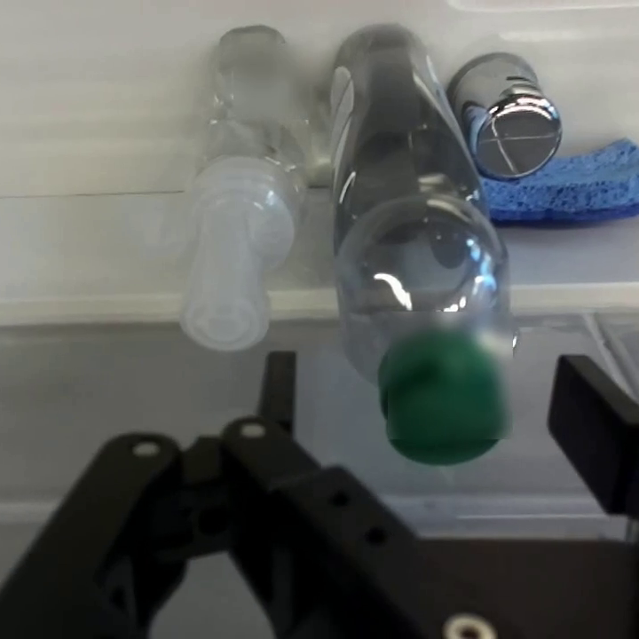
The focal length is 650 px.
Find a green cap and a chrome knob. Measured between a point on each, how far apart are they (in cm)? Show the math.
Green cap: at (443, 400), depth ~ 15.6 cm
Chrome knob: at (506, 112), depth ~ 28.6 cm
Difference in the image plane ~ 12.4 cm
Depth difference = 28.6 - 15.6 = 13.0 cm
Straight-line distance = sqrt(difference in the image plane**2 + depth difference**2) = sqrt(12.4**2 + 13.0**2) = 18.0 cm
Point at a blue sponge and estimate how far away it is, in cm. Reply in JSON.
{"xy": [612, 183], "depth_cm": 29.1}
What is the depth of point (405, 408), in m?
0.159
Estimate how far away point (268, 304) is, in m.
0.201
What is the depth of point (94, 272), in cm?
30.9
